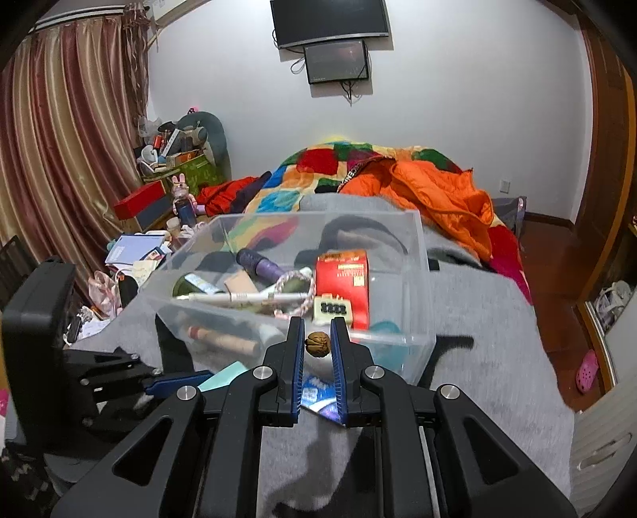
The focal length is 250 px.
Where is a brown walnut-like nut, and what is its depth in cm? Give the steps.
Pixel: (317, 342)
Endpoints: (317, 331), (317, 357)
Size in pixels = 357 - 331 = 26 px
Physical size: about 1.4 cm
Depth = focal length * physical size / size in pixels = 250 * 1.4 / 26 = 13.5 cm
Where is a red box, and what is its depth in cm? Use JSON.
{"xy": [149, 193], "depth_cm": 106.5}
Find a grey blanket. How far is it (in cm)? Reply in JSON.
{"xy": [317, 466], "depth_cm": 12.6}
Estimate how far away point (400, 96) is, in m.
1.28
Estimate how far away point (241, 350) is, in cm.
19.5
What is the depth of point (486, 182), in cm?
145.6
